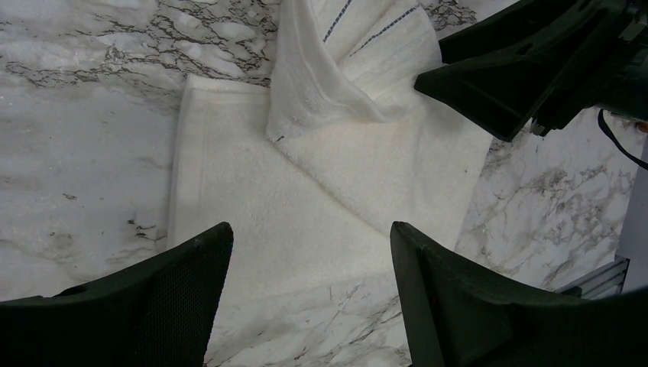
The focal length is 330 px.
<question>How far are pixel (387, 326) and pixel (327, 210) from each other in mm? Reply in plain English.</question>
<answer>Approximately 160 millimeters.</answer>
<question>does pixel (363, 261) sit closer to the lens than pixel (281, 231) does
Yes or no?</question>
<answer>No.</answer>
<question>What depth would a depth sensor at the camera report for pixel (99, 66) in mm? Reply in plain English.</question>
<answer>Close to 174 millimeters.</answer>
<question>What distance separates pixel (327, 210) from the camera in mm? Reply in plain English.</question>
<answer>273 millimeters, roughly.</answer>
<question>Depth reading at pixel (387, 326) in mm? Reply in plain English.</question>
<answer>348 millimeters or so.</answer>
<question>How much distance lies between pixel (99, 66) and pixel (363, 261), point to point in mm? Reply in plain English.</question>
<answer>Around 243 millimeters, point to point.</answer>
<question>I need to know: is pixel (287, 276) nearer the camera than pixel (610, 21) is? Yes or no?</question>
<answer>No.</answer>
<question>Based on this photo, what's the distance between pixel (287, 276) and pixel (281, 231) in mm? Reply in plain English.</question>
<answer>roughly 40 millimeters</answer>
